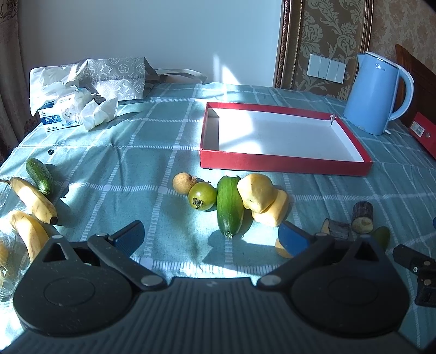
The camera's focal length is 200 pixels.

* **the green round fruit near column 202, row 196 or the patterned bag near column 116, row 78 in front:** The green round fruit.
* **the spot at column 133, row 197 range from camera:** 26 centimeters.
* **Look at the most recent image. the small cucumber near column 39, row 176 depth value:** 24 centimeters.
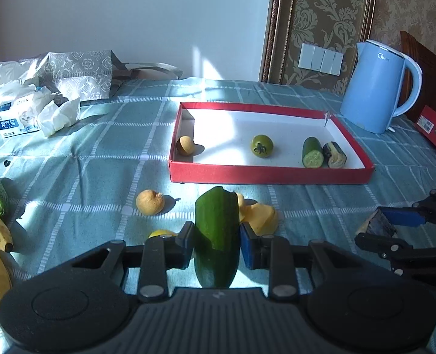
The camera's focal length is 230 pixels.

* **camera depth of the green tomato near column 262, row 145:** 32 centimeters.
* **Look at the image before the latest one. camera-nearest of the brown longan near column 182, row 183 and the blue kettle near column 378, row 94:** The brown longan.
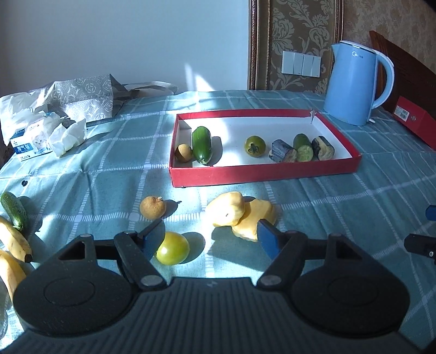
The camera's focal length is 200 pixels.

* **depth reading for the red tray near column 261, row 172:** 27 centimeters.
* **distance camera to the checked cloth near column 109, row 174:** 30 centimeters.
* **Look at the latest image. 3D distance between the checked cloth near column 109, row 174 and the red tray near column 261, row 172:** 23 centimeters.
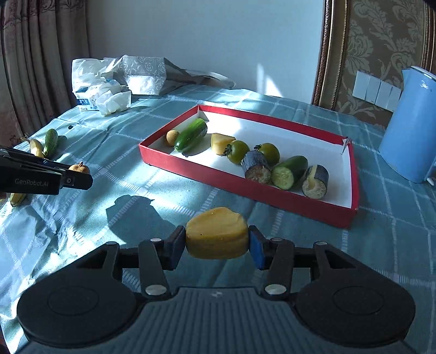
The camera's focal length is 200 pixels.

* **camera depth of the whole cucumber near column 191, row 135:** 32 centimeters.
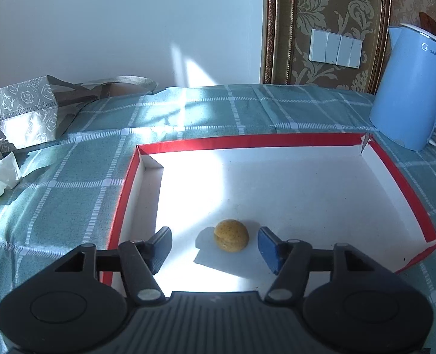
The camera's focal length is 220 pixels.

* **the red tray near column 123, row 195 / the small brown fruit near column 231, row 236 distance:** 11 centimeters.
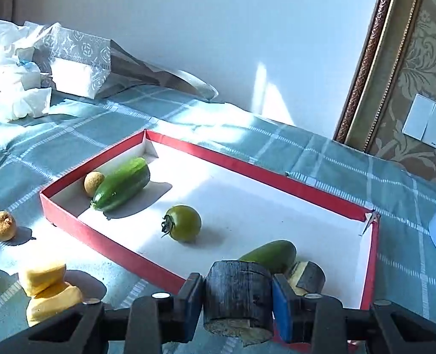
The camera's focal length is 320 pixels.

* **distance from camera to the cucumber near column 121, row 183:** 32 centimeters.
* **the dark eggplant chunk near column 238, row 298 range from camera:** 12 centimeters.
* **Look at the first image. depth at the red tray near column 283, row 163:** 29 centimeters.
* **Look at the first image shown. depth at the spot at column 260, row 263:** 20 centimeters.
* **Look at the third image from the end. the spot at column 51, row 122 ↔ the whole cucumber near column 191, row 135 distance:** 55 centimeters.
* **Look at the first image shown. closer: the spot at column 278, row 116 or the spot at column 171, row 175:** The spot at column 171, row 175.
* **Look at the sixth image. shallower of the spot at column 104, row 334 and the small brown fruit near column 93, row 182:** The spot at column 104, row 334.
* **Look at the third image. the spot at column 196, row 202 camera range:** 26 centimeters.
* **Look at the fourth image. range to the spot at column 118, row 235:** 21 centimeters.
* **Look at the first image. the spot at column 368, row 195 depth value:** 27 centimeters.
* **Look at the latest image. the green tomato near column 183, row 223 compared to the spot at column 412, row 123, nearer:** The green tomato near column 183, row 223.
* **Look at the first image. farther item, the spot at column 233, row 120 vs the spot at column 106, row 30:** The spot at column 106, row 30.
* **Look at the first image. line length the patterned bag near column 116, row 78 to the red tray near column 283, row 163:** 48 centimeters.
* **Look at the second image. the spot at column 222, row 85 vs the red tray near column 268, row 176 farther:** The spot at column 222, row 85.
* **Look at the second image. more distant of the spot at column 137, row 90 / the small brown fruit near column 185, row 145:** The spot at column 137, row 90.
